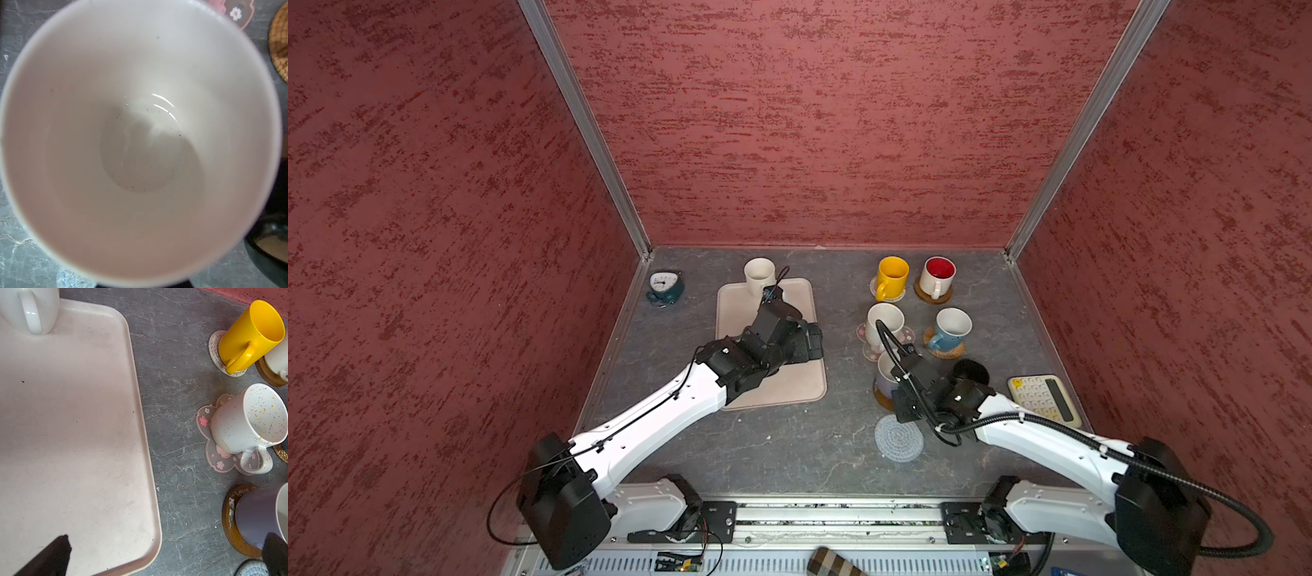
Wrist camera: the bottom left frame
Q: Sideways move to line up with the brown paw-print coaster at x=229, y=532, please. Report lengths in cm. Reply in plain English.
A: For the fingers to line up with the brown paw-print coaster at x=229, y=532, the hand should shift 10.2 cm to the right.
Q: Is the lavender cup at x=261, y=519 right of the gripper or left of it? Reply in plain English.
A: To line up with the lavender cup at x=261, y=519, the gripper must shift right.
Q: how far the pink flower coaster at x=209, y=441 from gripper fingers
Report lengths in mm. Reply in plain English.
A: The distance from the fingertips to the pink flower coaster at x=209, y=441 is 275 mm.
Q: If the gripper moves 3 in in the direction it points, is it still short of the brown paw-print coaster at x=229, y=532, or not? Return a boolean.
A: True
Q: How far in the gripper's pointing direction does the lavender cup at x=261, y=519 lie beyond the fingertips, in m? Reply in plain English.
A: The along-axis distance from the fingertips to the lavender cup at x=261, y=519 works out to 0.125 m.
